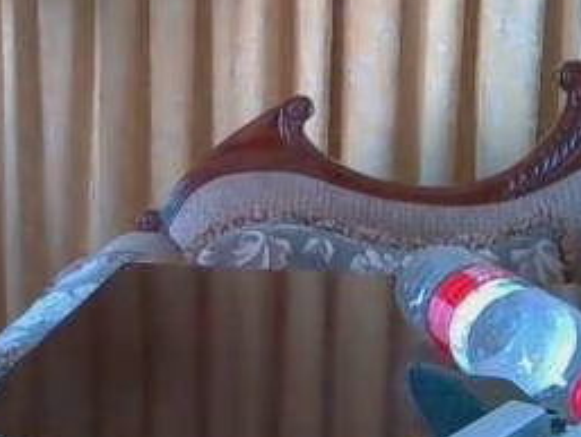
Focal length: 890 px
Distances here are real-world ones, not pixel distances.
> How far from the point at column 209, row 213 is the point at column 150, row 16? Use a full sentence.
The distance from the point at column 150, row 16 to the point at column 209, row 213 is 0.83 meters.
> How far from the point at column 209, row 168 is the point at column 220, row 376? Use a full sentence.
The distance from the point at column 220, row 376 to the point at column 209, row 168 is 1.43 meters.
> How far from the point at column 412, row 39 is the point at column 148, row 236? Use a full sentence.
The distance from the point at column 148, row 236 to the point at column 412, row 39 is 0.95 meters.
